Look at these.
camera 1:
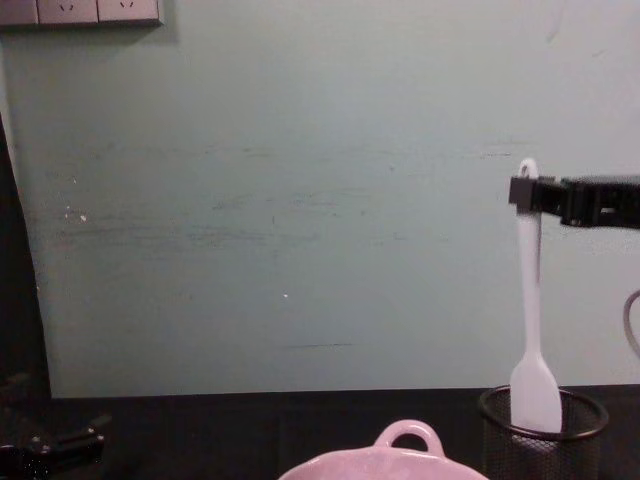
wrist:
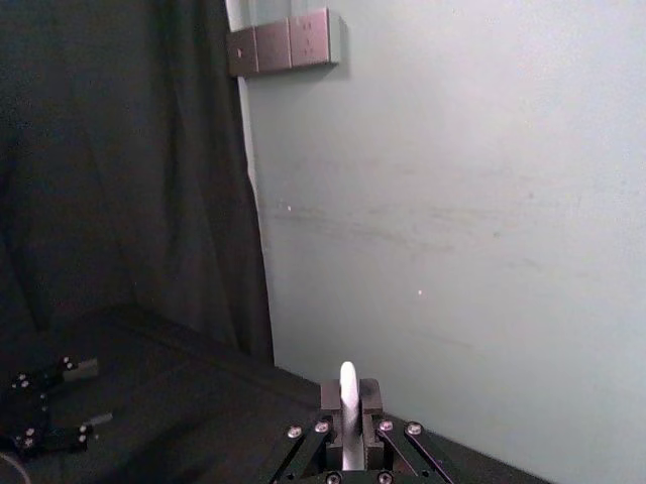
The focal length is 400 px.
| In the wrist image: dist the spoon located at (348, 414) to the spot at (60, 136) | 32.3 in |
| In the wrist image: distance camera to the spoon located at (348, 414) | 5.9 in |
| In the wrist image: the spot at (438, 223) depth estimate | 28.8 in |
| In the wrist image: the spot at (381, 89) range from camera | 28.4 in |
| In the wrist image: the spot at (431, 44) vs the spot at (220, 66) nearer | the spot at (431, 44) |
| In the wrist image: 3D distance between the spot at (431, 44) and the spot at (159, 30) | 21.2 in |
